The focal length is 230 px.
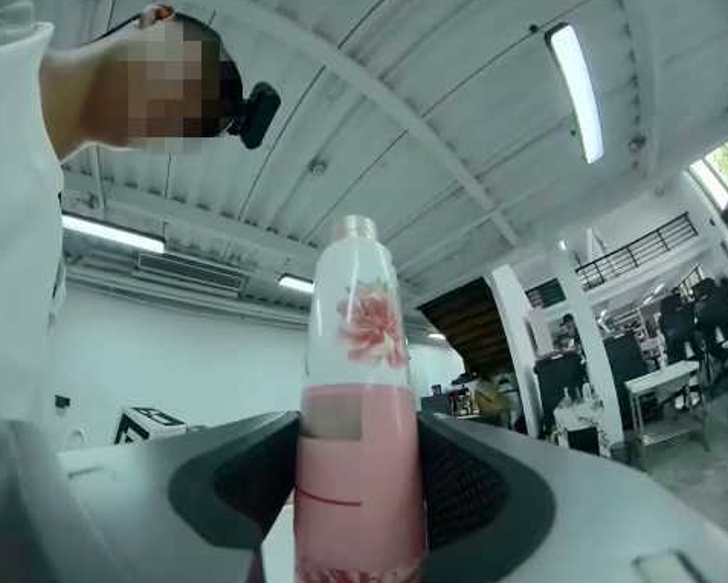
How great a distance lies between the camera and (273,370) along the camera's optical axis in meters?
3.296

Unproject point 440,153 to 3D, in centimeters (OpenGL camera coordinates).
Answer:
(56.2, 102.7, -153.5)

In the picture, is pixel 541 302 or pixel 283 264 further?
pixel 541 302

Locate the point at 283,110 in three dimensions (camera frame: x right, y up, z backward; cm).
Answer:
(-52.9, 121.0, -127.6)

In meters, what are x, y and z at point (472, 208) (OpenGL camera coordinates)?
(1.160, 0.904, -2.289)

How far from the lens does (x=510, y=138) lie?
1.533 metres

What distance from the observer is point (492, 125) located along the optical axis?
4.764 feet

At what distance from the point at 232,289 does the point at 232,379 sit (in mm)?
1286

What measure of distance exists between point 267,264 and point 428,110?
2389mm

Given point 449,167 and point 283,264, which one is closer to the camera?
point 449,167

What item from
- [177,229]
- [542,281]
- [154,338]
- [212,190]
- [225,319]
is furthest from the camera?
[542,281]

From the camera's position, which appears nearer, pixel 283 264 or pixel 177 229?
pixel 177 229

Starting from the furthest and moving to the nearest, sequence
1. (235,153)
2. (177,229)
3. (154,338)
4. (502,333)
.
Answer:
1. (502,333)
2. (154,338)
3. (177,229)
4. (235,153)

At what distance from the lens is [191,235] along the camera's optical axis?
213.9 cm

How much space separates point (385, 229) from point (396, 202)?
397mm

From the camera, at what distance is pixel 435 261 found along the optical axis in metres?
3.195

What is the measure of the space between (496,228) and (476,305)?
161.4cm

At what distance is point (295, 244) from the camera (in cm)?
246.3

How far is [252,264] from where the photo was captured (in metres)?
2.765

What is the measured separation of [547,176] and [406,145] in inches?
60.51

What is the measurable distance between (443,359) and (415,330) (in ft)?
5.435

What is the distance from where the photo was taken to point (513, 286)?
390.3 cm

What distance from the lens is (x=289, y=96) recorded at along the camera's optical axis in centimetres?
120.1
